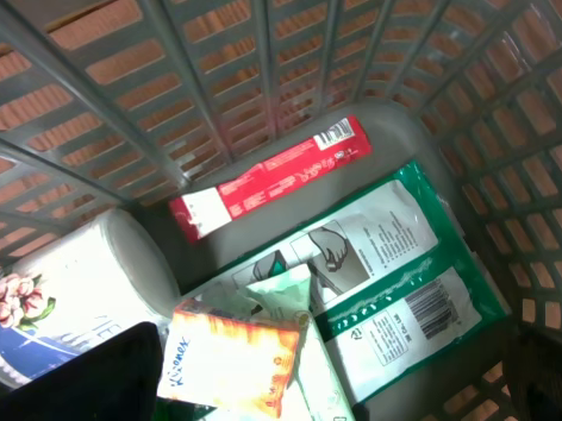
Prompt: how much do we shift the wrist sideways to center the fingers on the long red pack at column 210, row 207
Response: Left: 8.6 cm.

Prompt: Can you confirm the jaws are lined up with the mint wipes pack at column 403, row 296 to within 5 cm? Yes or no?
Response: No.

Prompt: Along the approach direction, how far is the long red pack at column 210, row 207 past the fingertips?
Response: 18.1 cm.

